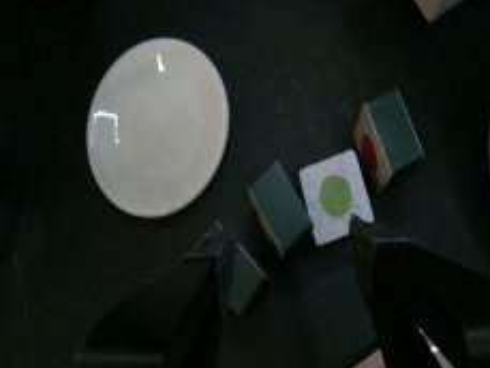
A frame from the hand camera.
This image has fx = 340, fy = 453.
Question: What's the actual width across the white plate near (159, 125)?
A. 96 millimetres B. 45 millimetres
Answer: A. 96 millimetres

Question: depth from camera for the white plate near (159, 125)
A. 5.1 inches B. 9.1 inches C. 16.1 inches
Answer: B. 9.1 inches

